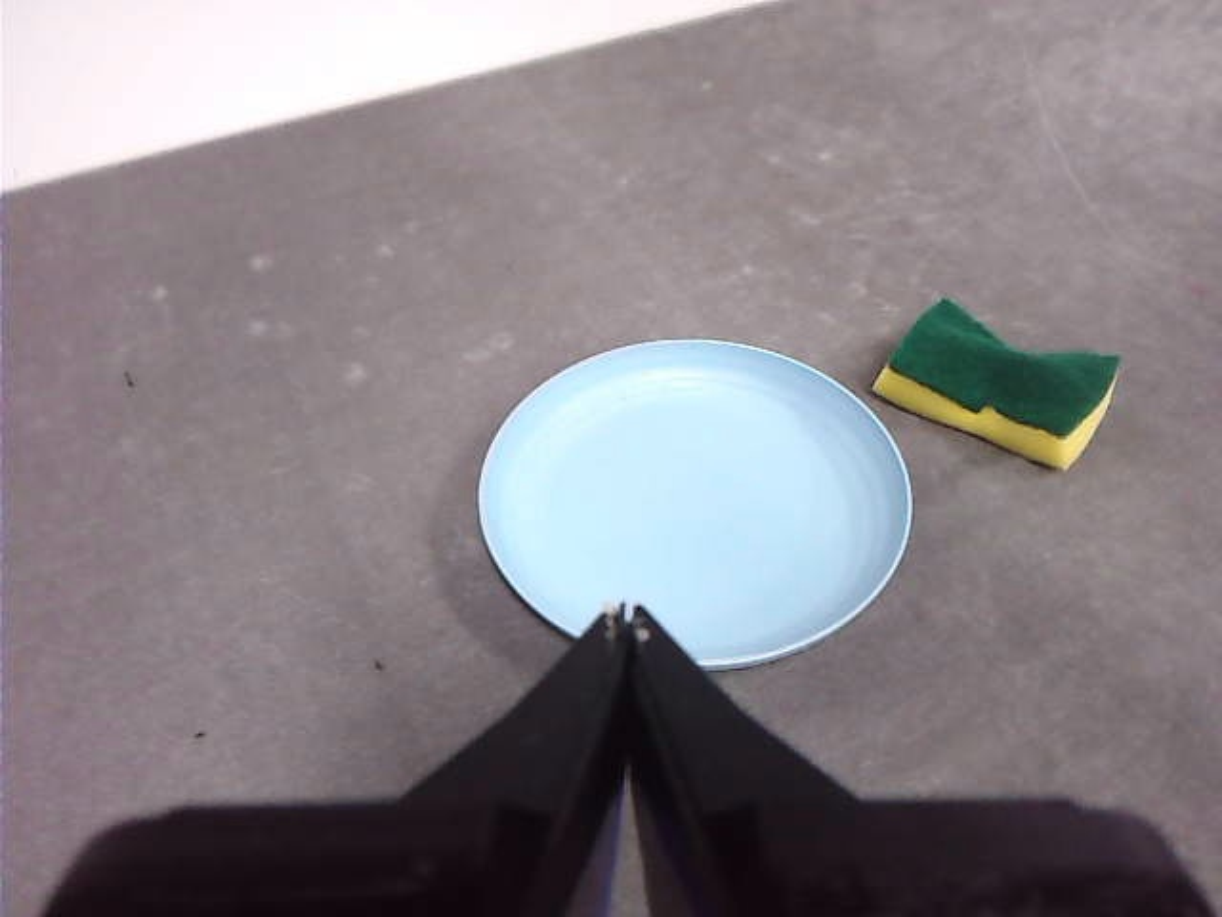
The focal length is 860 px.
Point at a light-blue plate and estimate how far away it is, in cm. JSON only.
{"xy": [701, 482], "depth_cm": 43.0}
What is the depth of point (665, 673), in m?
0.105
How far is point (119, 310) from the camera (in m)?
0.542
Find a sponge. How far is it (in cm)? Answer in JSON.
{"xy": [951, 373], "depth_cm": 44.4}
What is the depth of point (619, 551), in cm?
40.3
